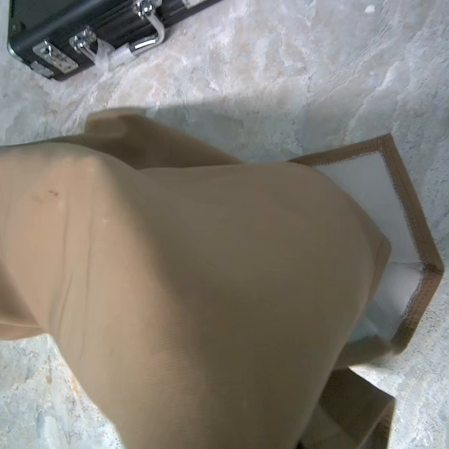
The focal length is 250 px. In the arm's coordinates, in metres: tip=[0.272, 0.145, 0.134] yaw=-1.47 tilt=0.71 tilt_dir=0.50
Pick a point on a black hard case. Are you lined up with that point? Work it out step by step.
Black hard case: at (81, 23)
Spot straight below the gripper: (294, 313)
Gap right in the image ≈ -0.229 m
Gap up in the image ≈ 0.294 m
Image right, in the arm's axes = (cos(yaw), sin(yaw)) = (cos(-1.47), sin(-1.47)) = (0.101, -0.995)
Image up, in the arm's axes = (-sin(yaw), cos(yaw)) = (0.995, 0.101)
Move = gap right · image right + gap up · image up = -0.229 · (0.101, -0.995) + 0.294 · (0.995, 0.101) = (0.269, 0.258) m
Target = tip + move = (0.272, 0.145) + (0.269, 0.258) = (0.541, 0.403) m
Length of the move = √(0.269² + 0.258²) = 0.373 m
Lined up (within 0.02 m)? 0.373 ≥ 0.02, so no
